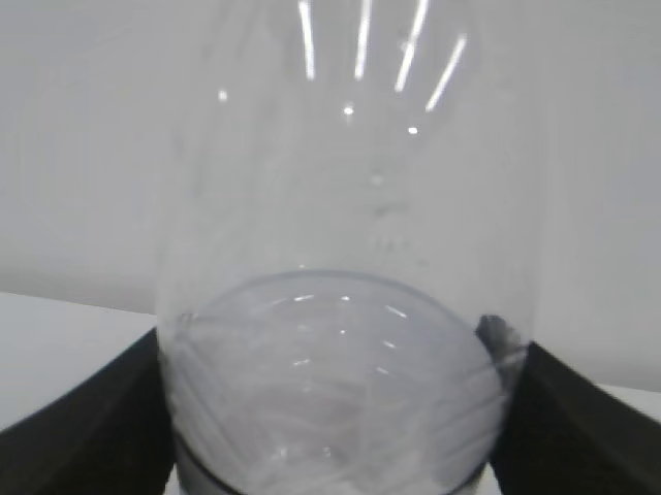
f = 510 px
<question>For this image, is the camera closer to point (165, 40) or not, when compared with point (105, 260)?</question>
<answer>Yes</answer>
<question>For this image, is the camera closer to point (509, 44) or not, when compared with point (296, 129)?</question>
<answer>Yes</answer>
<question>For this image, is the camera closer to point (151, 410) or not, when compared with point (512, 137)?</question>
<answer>Yes</answer>
